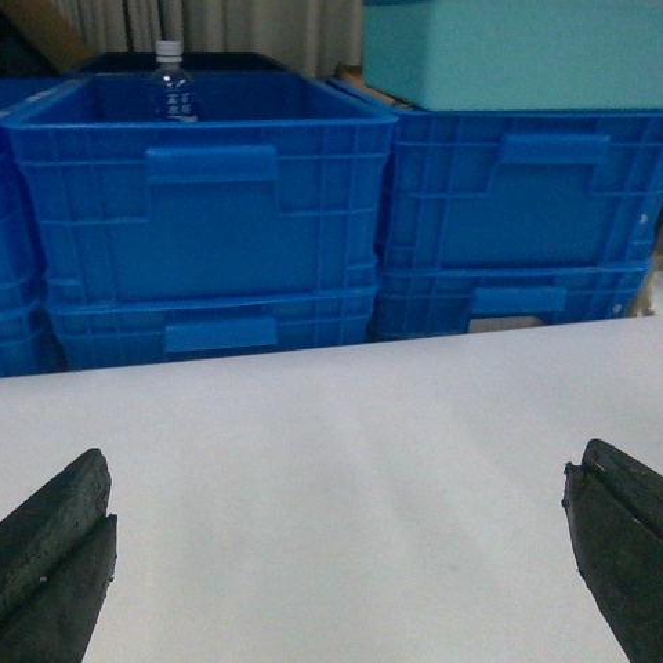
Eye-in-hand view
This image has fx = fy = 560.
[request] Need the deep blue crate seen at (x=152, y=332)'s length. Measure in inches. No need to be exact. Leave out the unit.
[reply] 12
